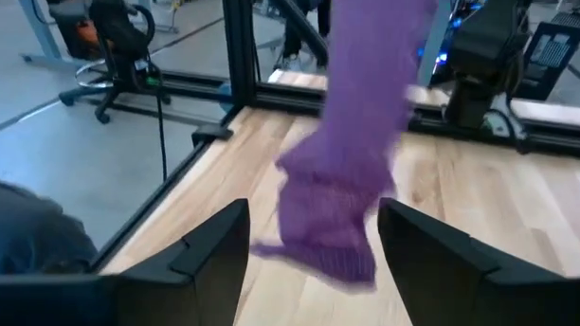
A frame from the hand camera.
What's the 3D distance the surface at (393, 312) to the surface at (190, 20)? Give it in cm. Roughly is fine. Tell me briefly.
Around 401 cm, point to point.

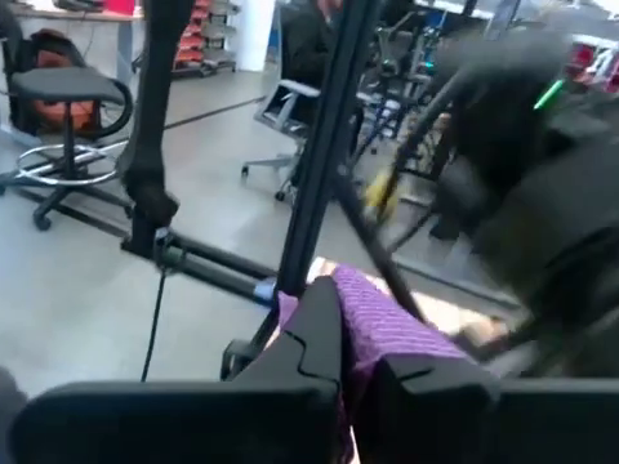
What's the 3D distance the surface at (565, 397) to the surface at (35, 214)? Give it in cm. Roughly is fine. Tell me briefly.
Around 210 cm, point to point.

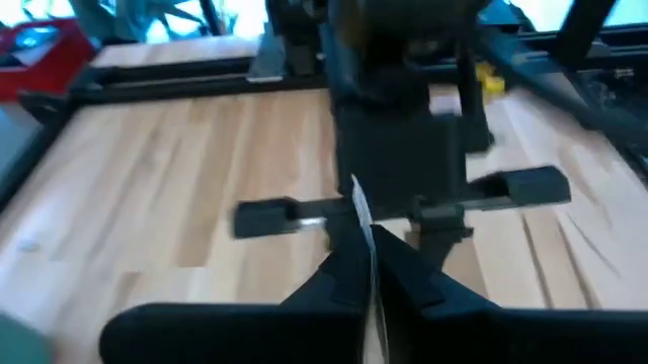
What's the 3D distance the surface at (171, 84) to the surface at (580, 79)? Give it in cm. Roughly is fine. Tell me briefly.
Around 60 cm, point to point.

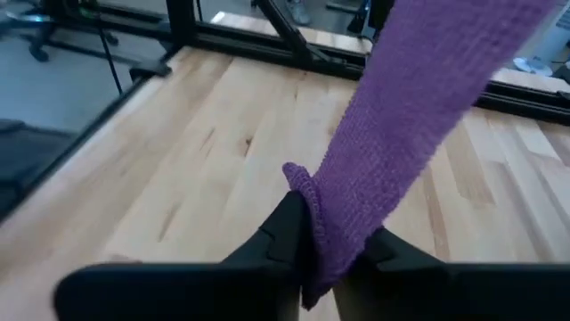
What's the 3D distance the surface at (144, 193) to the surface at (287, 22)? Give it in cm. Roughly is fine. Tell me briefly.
Around 34 cm, point to point.

